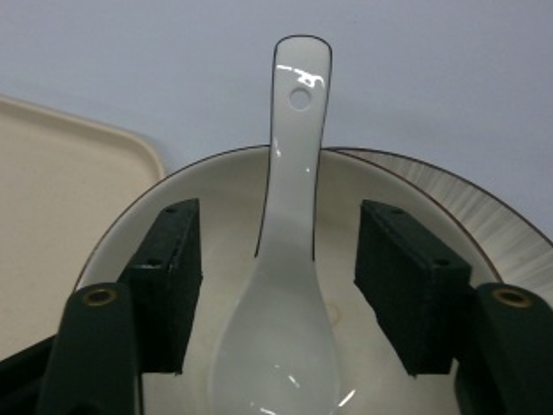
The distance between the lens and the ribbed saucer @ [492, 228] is one hundred sixty-two millimetres.
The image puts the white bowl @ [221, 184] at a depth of one hundred twenty-one millimetres.
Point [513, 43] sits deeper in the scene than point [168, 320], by one hundred seventy-eight millimetres.
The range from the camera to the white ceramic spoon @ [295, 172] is one hundred twenty-one millimetres.
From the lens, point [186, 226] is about eighty-four millimetres away.
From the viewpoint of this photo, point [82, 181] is one hundred eighty-seven millimetres away.
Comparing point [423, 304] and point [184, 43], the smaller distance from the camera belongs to point [423, 304].
